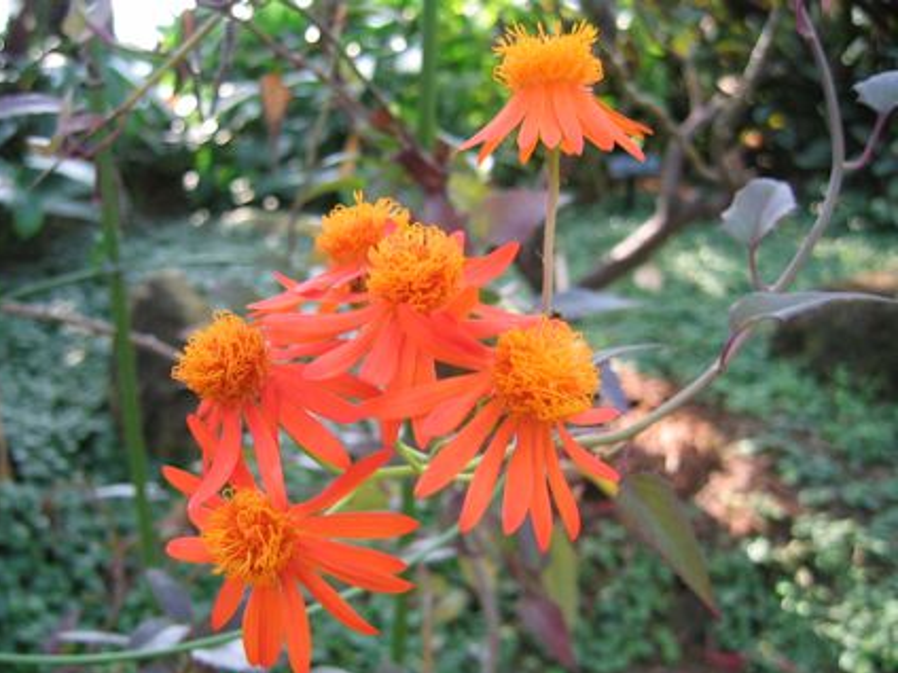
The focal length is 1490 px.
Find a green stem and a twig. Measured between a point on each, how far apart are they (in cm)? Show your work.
Green stem: at (123, 324), depth ≈ 40.2 cm
Twig: at (85, 324), depth ≈ 39.0 cm
Gap across the image ≈ 0.8 cm
Depth gap = 40.2 - 39.0 = 1.2 cm
Distance = √(gap across the image² + depth gap²) = √(0.8² + 1.2²) = 1.4 cm
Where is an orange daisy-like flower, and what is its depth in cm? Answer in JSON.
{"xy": [405, 312], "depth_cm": 23.4}
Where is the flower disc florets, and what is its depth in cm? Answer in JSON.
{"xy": [545, 371], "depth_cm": 23.1}
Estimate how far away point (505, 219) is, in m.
0.342
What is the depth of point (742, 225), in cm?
28.9
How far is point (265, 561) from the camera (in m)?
0.235
